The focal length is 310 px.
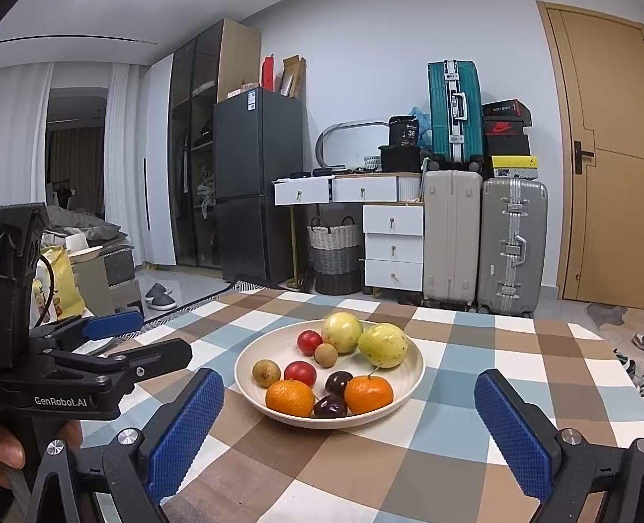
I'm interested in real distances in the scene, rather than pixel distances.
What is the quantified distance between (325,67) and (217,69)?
107.0 cm

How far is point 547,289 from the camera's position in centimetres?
194.2

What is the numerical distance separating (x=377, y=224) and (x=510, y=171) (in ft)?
3.544

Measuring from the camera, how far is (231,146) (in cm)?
243.4

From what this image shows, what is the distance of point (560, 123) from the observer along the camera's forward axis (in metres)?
1.660

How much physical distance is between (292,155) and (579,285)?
8.794ft

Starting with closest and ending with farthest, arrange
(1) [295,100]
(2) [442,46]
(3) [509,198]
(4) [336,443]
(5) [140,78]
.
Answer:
(4) [336,443] < (3) [509,198] < (2) [442,46] < (1) [295,100] < (5) [140,78]

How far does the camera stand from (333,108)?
8.327 feet

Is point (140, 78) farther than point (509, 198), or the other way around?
point (140, 78)

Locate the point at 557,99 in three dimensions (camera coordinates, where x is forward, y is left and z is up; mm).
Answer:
(1619, -1802, 1362)

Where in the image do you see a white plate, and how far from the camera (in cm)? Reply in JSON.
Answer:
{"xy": [248, 381], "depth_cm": 32.6}

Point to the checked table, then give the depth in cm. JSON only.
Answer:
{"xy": [435, 466], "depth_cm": 20.1}

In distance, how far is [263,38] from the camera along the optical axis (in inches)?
107.20

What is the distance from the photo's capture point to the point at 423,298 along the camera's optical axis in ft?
6.355

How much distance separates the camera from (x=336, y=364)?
37.9 centimetres

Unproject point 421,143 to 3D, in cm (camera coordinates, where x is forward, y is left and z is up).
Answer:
(223.6, -77.4, 96.7)

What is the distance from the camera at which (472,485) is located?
0.171 m

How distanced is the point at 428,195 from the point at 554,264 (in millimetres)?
1231

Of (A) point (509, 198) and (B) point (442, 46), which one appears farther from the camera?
(B) point (442, 46)
